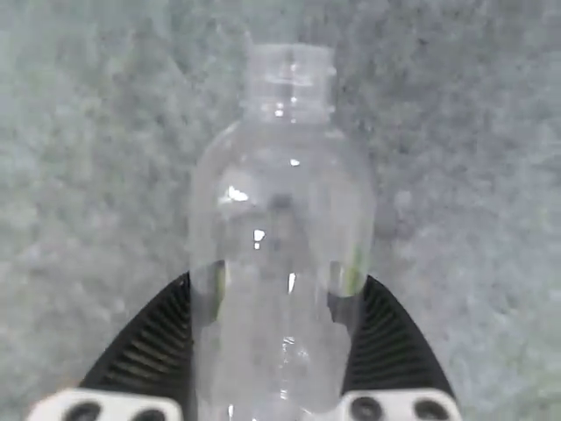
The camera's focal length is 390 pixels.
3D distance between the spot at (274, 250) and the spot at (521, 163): 0.109 m
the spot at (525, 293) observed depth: 0.183 m
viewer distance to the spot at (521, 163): 0.164 m
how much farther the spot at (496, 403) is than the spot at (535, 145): 0.038 m
